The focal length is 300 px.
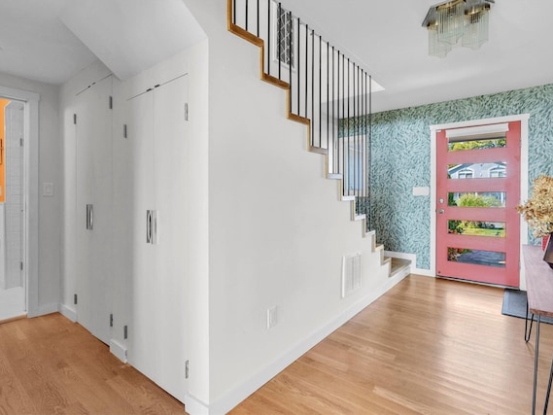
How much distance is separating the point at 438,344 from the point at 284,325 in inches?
51.2

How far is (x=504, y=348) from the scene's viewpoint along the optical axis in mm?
2263

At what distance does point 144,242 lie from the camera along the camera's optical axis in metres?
1.94

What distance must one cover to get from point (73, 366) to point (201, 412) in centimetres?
117

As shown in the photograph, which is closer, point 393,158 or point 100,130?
point 100,130

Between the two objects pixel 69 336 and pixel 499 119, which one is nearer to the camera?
pixel 69 336

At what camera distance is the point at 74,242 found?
2.87 meters

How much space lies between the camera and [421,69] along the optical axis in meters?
3.06

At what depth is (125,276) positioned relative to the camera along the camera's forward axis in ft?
6.90

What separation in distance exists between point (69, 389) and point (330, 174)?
2.29 meters

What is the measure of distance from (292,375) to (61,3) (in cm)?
269

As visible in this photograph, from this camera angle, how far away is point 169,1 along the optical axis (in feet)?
4.63

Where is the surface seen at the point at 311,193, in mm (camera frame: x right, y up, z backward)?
(268, 104, -2267)

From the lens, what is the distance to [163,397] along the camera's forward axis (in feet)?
5.81

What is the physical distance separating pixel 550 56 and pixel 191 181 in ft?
11.3

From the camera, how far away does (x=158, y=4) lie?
1449mm

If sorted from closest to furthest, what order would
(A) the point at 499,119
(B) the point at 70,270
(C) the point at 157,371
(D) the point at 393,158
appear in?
(C) the point at 157,371 → (B) the point at 70,270 → (A) the point at 499,119 → (D) the point at 393,158

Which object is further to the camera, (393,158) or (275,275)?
(393,158)

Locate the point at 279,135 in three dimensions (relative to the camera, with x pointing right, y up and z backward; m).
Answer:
(0.02, 0.48, -1.98)

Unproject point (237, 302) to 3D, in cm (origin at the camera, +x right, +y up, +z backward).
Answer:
(-22, -54, -170)

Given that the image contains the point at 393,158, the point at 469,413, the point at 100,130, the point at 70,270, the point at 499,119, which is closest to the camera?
the point at 469,413

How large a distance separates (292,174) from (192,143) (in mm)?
729

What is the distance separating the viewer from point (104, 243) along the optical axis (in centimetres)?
237
